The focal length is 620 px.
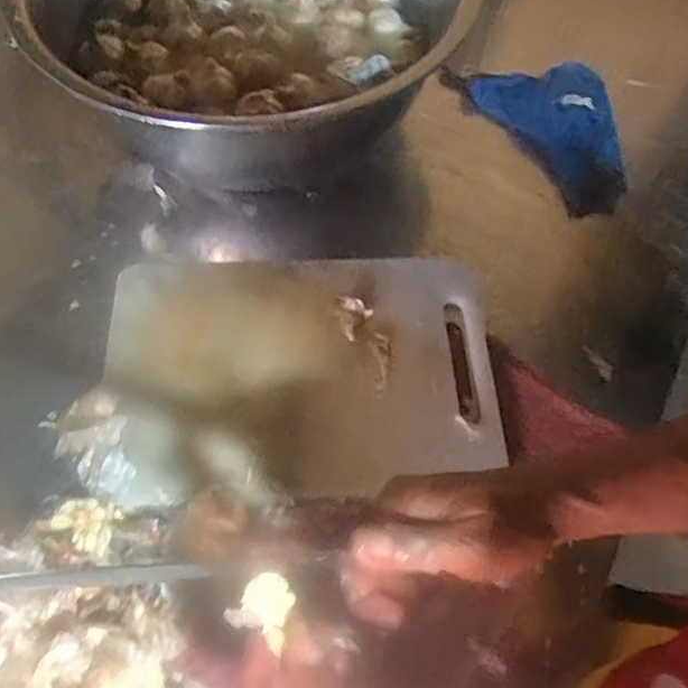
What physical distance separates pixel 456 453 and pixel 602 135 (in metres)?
0.405

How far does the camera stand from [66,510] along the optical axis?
47.9cm

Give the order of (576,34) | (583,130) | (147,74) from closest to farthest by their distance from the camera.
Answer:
(147,74) → (583,130) → (576,34)

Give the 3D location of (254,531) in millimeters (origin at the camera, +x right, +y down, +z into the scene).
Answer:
(-66, 139, 453)

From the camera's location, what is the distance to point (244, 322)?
0.567m

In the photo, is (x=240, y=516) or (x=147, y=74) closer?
(x=240, y=516)

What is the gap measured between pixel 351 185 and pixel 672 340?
0.354m

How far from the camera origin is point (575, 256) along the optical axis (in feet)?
2.104

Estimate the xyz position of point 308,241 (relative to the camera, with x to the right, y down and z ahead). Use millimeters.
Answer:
(-39, -112, 684)

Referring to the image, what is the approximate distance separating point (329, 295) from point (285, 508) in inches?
8.07

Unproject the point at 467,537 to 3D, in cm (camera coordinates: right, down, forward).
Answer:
(5.8, 9.1, 29.3)

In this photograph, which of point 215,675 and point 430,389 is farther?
point 430,389

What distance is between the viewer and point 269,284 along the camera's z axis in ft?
1.934

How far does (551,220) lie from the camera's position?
0.671 metres

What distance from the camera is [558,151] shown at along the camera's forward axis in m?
0.708

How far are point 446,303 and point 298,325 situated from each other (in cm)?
14.6

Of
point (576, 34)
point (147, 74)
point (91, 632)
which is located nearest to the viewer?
point (91, 632)

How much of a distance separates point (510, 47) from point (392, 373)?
62.1 cm

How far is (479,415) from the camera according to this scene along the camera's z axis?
21.40 inches

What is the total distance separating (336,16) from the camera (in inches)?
27.57

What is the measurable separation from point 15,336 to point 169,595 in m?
0.285

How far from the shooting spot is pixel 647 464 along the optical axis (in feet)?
1.088
